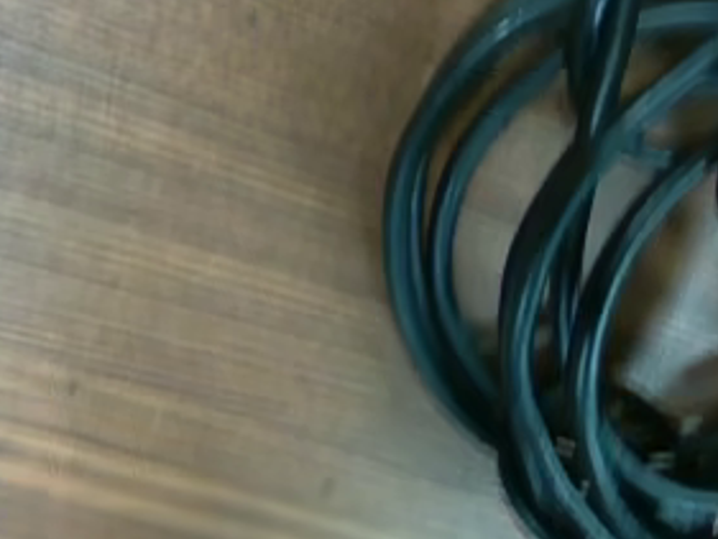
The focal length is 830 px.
| the point at [213, 455] z-depth | 7.2 in |
| the point at [98, 223] to the point at [169, 507] straight line | 2.6 in |
| more remote of the point at [169, 507] and the point at [54, 246] | The point at [169, 507] |
| estimated depth of the point at [642, 486] | 6.2 in |
| the point at [545, 223] depth from viewpoint | 5.4 in |
| depth to the point at [402, 83] | 6.5 in |
